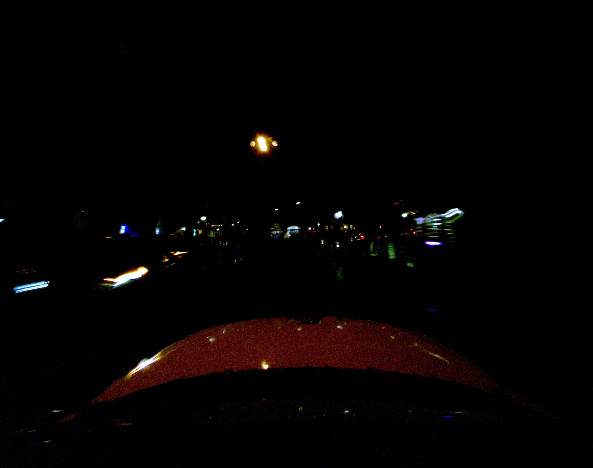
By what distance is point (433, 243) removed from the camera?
8.28 m

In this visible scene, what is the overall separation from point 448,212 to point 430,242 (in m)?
1.27

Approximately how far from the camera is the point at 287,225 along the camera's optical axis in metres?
34.1

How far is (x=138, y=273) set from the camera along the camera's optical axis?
401 centimetres

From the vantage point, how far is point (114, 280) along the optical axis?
371 cm

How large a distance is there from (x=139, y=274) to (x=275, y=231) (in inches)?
1103

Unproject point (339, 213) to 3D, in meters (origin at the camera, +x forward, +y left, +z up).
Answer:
(22.99, -3.99, 1.98)

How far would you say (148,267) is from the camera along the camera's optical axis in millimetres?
4203

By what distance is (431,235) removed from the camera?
346 inches

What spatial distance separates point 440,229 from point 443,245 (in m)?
0.56

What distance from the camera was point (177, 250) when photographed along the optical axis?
5.15 meters

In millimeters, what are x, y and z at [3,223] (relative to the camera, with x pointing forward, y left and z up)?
(8181, 10949, 325)

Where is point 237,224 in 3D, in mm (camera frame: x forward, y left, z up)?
(33087, 9391, 1230)

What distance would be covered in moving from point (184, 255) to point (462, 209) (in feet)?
26.1

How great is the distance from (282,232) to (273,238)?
148 cm

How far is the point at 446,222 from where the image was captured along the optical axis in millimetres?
7789

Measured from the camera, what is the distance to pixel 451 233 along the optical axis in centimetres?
767
